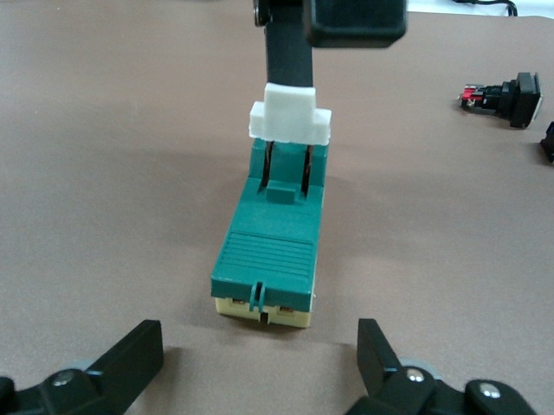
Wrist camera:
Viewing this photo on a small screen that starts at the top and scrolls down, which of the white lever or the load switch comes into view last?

the load switch

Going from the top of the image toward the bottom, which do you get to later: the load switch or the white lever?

the load switch

